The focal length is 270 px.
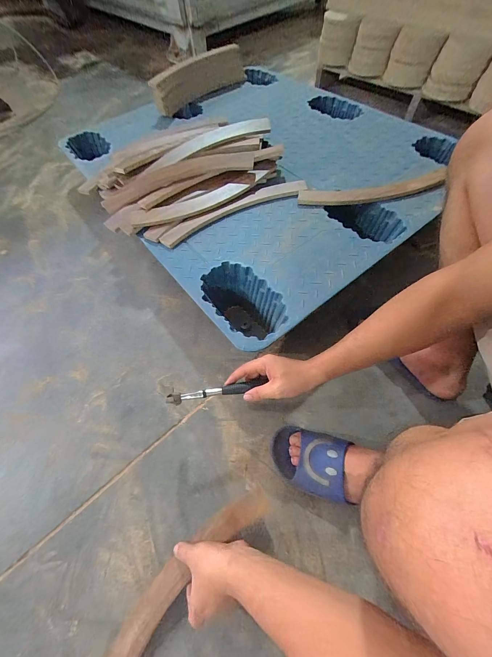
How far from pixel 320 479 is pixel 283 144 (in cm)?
96.2

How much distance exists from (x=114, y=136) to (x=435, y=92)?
1.248 m

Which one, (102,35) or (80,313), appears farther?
(102,35)

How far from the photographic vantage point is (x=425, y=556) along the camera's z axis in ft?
0.402

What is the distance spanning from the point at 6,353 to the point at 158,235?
0.528 meters

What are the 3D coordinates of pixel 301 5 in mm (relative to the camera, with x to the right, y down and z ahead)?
(313, -1827, 1509)

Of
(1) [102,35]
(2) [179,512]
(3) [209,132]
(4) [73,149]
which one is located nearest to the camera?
(2) [179,512]

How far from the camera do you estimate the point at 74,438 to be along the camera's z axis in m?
0.607

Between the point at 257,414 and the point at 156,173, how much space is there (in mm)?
716

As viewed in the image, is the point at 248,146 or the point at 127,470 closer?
the point at 127,470

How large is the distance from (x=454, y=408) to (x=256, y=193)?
733 millimetres

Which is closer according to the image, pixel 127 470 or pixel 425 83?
pixel 127 470

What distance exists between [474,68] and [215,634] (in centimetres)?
170.2

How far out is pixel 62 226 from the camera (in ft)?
3.201

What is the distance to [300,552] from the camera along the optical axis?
19.32 inches

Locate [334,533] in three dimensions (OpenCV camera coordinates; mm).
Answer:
(167, 386, 501)

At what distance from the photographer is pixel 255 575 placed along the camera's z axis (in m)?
0.333

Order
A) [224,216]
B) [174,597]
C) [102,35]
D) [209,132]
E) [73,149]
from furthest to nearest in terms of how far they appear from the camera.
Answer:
1. [102,35]
2. [73,149]
3. [209,132]
4. [224,216]
5. [174,597]

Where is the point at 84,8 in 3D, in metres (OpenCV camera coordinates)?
(-1.018, -2.013, 1.680)

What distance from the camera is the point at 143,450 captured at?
59.3 cm

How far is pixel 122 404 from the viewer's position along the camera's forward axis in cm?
64.9

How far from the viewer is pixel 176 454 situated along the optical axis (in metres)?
0.587

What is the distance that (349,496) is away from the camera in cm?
48.6
